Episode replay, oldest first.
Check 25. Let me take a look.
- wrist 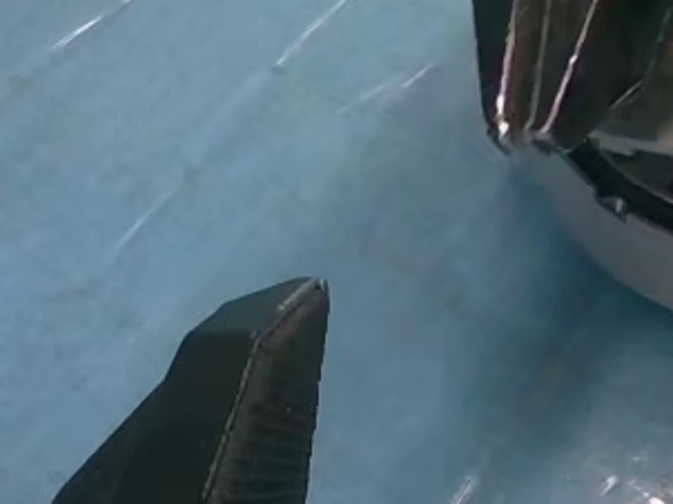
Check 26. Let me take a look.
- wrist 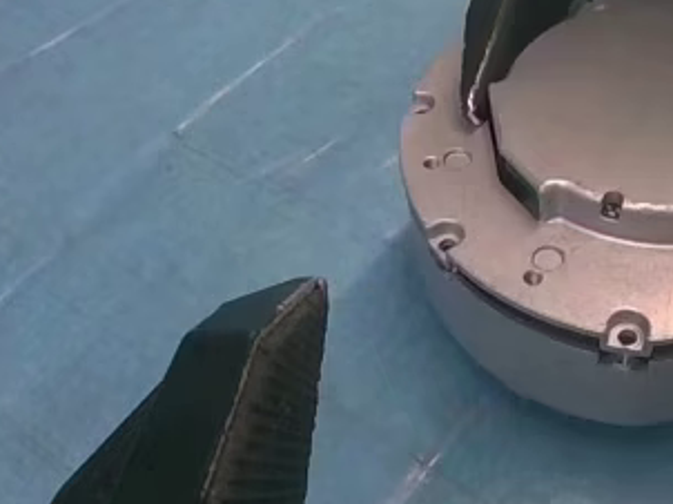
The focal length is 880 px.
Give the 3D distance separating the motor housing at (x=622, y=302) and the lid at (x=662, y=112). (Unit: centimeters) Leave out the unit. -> 4
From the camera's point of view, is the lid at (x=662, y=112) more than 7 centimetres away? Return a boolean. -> True
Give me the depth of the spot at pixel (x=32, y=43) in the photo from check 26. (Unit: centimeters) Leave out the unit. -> 27
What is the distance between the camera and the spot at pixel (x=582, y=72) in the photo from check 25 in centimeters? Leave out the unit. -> 9
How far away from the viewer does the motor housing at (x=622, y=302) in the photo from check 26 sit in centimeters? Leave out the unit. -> 13
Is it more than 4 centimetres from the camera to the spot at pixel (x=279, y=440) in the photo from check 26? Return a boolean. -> True
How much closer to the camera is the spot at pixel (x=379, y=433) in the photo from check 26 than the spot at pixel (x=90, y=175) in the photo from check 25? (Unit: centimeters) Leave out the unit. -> 6
